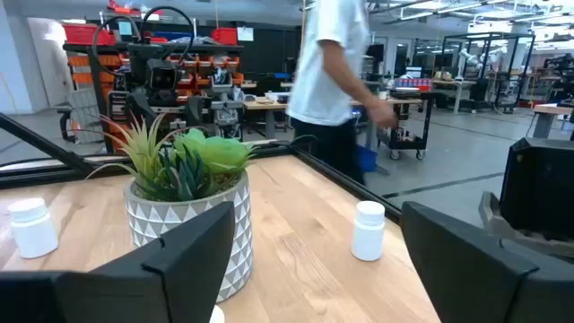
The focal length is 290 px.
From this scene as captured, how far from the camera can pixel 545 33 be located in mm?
4600

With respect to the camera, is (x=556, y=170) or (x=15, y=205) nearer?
(x=15, y=205)

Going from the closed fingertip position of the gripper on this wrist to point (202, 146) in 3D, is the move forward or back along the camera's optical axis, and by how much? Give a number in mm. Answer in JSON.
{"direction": "forward", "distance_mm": 179}

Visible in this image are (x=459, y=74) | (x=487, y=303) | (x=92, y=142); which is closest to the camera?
(x=487, y=303)

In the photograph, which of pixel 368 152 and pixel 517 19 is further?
pixel 517 19

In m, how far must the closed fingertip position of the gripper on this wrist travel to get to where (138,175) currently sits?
0.23

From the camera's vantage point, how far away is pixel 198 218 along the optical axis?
0.09 m

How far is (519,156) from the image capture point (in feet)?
5.14

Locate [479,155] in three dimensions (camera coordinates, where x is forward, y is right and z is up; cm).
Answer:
(343.5, 227.1, 9.5)

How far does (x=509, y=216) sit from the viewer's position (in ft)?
5.46

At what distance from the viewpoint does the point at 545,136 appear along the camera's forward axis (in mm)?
2000

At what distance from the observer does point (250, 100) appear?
2541 mm

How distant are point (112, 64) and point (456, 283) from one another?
2.71 m

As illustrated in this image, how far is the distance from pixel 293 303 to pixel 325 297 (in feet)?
0.12

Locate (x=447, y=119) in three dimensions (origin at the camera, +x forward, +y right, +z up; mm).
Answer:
(5310, 2911, 805)

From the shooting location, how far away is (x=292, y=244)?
1.371ft

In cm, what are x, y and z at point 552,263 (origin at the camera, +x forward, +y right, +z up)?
(6.1, 5.6, -2.1)

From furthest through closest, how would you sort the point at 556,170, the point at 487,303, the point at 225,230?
the point at 556,170 > the point at 225,230 > the point at 487,303

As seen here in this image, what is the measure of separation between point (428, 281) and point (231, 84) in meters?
2.31

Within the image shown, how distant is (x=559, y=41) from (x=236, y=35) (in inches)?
205.94

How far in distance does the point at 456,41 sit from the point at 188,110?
5.48 meters

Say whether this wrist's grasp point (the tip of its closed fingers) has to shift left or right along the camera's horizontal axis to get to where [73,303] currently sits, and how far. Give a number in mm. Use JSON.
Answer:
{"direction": "left", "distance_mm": 39}

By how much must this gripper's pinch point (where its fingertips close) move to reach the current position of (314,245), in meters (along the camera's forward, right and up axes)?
(0.307, 0.027, -0.098)

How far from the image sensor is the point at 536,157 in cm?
152.5

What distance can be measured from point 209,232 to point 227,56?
234.8 centimetres

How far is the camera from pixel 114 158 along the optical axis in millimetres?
687

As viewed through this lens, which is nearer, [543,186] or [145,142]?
[145,142]
